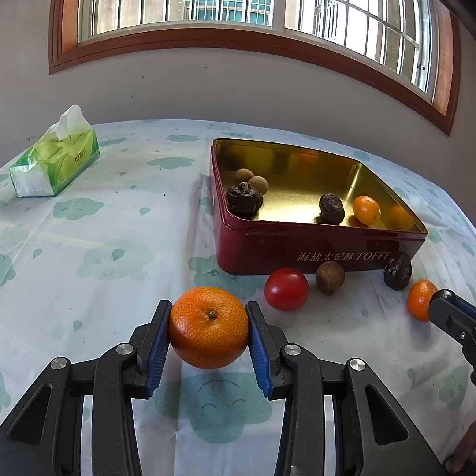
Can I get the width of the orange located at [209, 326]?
approximately 3.7 cm
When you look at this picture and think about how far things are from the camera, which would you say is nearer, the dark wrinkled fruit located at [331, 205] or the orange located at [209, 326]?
the orange
